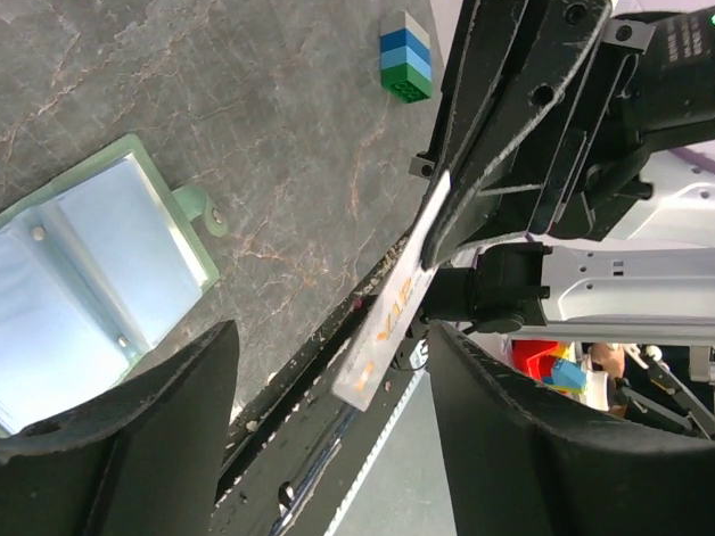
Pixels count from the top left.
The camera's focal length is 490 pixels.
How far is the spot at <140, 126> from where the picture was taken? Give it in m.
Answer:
0.282 m
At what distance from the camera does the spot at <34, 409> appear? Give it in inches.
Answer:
8.7 in
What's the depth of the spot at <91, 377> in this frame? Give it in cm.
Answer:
24.4 cm
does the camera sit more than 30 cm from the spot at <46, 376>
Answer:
No
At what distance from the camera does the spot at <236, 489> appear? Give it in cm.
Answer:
33.3 cm
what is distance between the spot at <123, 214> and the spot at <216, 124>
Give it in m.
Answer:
0.105 m
